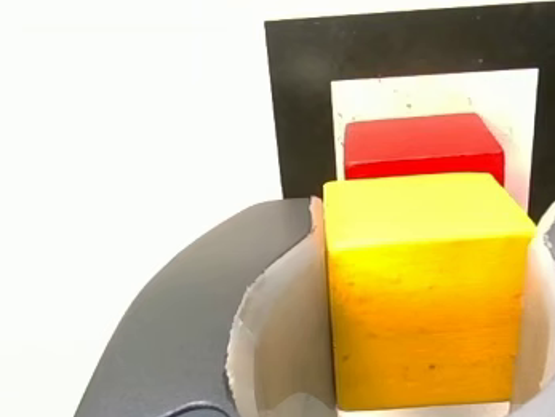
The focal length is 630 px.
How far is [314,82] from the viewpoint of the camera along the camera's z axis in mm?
191

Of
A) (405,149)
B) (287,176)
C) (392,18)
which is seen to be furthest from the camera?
(287,176)

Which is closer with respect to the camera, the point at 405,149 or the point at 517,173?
the point at 405,149

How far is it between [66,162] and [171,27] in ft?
0.19

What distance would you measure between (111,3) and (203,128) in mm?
44

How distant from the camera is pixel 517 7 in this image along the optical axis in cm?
17.7

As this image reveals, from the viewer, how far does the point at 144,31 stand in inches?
7.53

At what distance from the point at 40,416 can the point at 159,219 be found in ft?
0.35

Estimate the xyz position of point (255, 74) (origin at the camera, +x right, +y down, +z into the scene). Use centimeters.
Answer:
(-0.6, -4.0, 19.2)

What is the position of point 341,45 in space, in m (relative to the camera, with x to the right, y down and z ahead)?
(0.019, -0.047, 0.186)

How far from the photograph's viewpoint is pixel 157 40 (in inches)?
7.56

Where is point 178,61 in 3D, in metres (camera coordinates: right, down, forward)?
(-0.029, -0.043, 0.193)

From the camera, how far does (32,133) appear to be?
0.21 m

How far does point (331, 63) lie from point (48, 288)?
0.421 ft

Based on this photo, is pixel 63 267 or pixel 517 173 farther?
pixel 63 267

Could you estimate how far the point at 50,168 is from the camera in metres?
0.21

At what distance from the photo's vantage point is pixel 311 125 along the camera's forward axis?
0.20 metres

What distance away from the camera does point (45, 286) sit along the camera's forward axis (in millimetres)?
229

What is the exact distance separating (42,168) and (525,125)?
155 mm

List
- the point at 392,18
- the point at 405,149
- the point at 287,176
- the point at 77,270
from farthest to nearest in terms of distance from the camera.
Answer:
the point at 77,270 > the point at 287,176 > the point at 392,18 > the point at 405,149

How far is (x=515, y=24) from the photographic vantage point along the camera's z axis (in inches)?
7.02

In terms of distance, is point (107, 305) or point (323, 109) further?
point (107, 305)

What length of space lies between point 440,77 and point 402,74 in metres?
0.01
